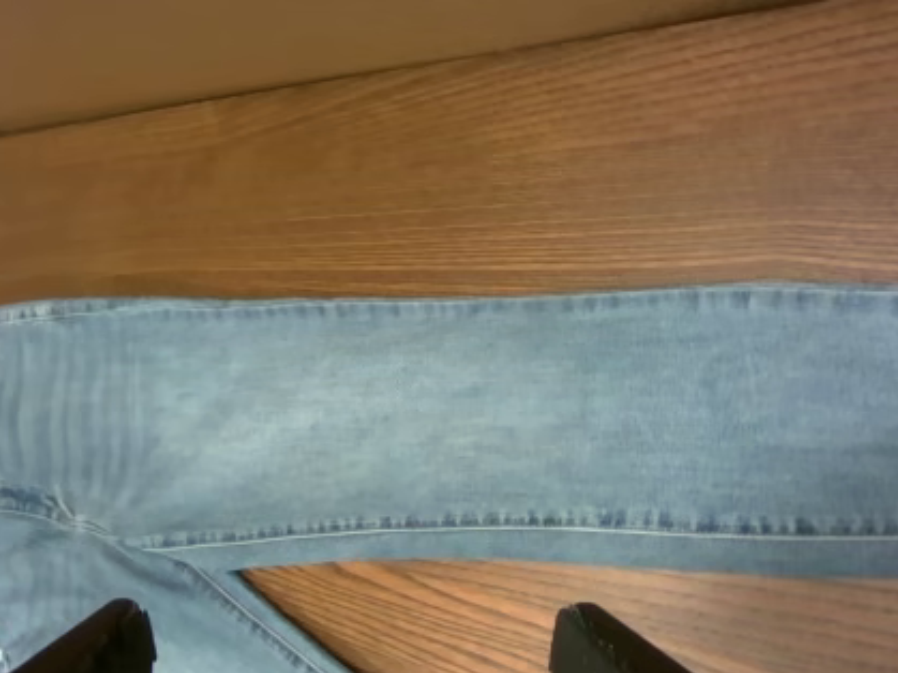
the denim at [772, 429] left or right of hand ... Right.
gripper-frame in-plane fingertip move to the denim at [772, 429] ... Right 9.0 in, down 4.2 in.
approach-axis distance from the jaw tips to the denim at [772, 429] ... 10.3 in.
